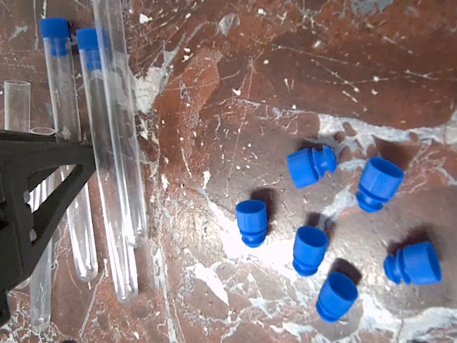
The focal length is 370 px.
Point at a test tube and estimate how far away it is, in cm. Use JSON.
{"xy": [109, 175], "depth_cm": 23.1}
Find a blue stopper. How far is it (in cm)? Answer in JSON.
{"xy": [382, 177], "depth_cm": 15.3}
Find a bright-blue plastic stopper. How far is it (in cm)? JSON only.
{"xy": [412, 266], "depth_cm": 15.4}
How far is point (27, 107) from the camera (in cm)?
25.9
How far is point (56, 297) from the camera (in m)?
0.282
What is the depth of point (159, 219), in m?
0.226
